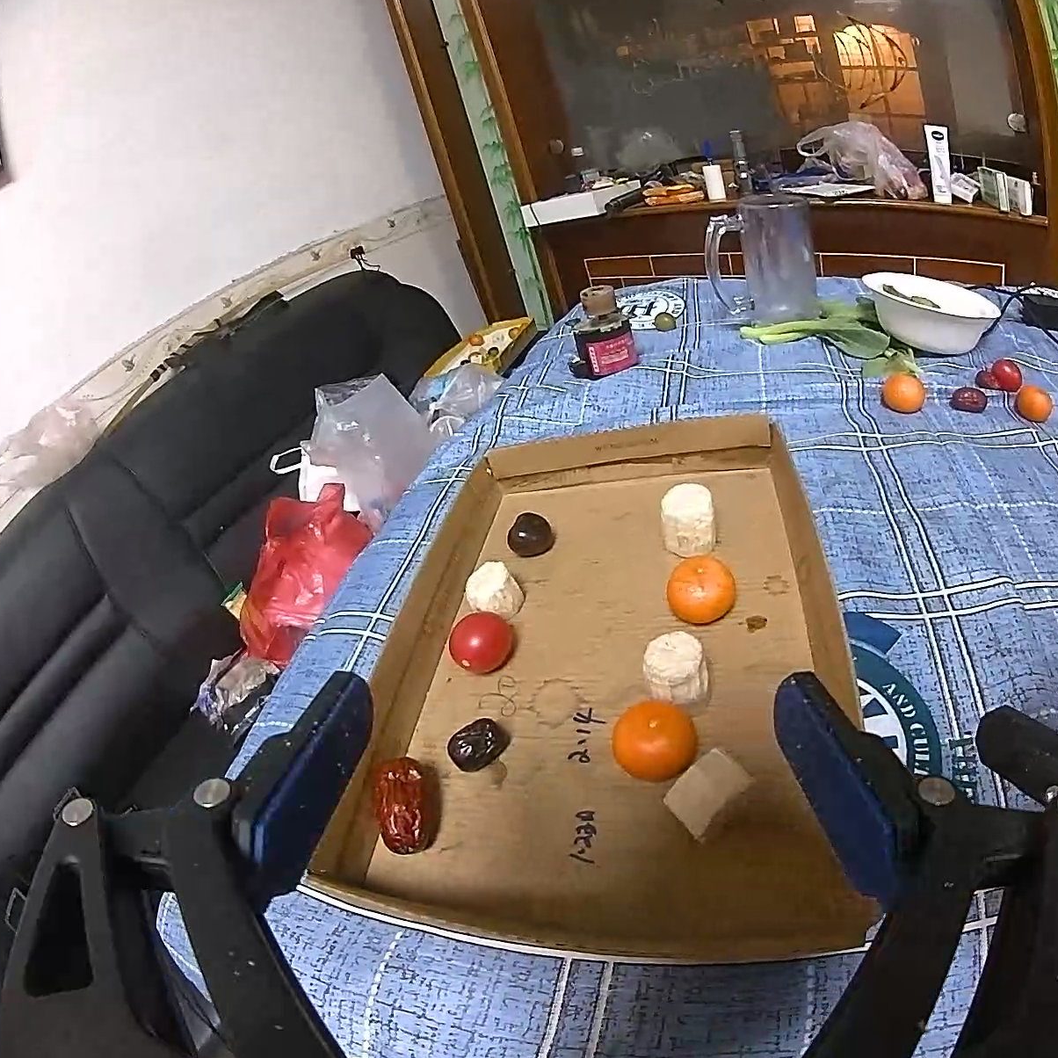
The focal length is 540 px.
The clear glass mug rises 13.6 centimeters from the table.
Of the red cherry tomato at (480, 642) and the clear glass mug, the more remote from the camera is the clear glass mug.
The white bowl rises 6.3 centimeters from the table.
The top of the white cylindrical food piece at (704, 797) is 3.0 centimeters above the table.
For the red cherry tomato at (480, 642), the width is 3.0 centimeters.
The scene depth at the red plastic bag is 67.8 centimeters.
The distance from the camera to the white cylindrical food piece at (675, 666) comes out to 21.0 centimeters.
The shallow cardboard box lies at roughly 19.1 centimeters from the camera.
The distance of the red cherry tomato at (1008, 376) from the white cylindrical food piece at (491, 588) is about 45.5 centimeters.
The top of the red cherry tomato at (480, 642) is 2.3 centimeters above the table.
